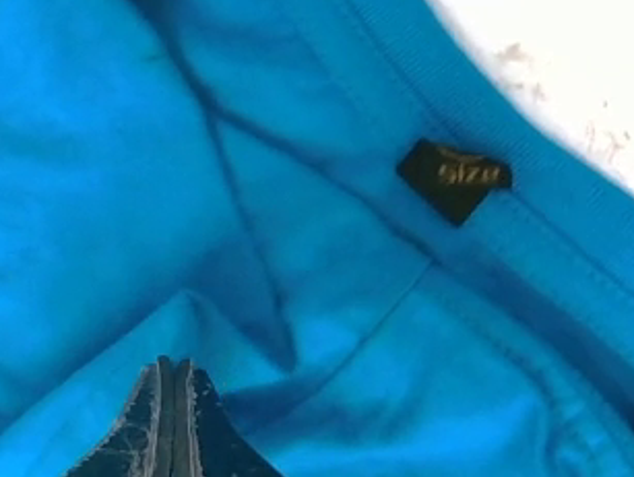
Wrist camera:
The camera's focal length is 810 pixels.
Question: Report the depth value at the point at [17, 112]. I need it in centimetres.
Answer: It's about 18.5 centimeters away.

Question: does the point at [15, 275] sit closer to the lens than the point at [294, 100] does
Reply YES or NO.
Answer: NO

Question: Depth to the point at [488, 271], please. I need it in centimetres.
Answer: About 16.6 centimeters from the camera.

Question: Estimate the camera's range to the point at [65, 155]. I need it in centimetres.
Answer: I'd say 18.4 centimeters.

